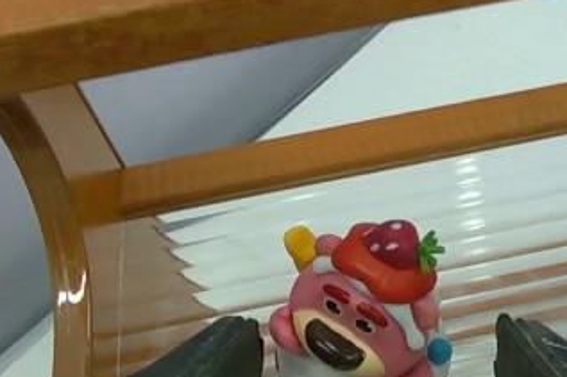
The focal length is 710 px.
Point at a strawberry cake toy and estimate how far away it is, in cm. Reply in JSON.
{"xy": [362, 356], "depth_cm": 13.8}
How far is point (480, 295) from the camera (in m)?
0.213
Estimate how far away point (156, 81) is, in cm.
42.3
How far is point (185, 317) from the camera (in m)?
0.214
